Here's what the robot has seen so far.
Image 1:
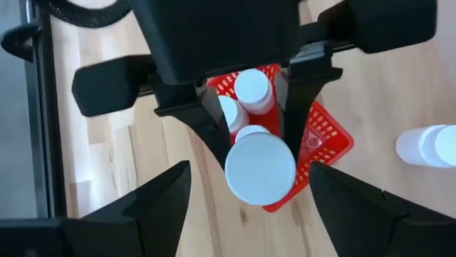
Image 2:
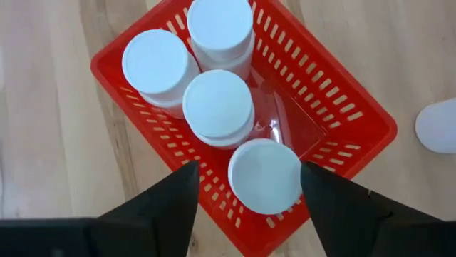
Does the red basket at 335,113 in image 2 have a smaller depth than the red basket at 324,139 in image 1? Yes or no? yes
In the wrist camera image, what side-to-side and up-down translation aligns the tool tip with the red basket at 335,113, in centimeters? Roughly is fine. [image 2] right by 6 cm, then up by 1 cm
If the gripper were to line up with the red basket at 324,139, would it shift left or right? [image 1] right
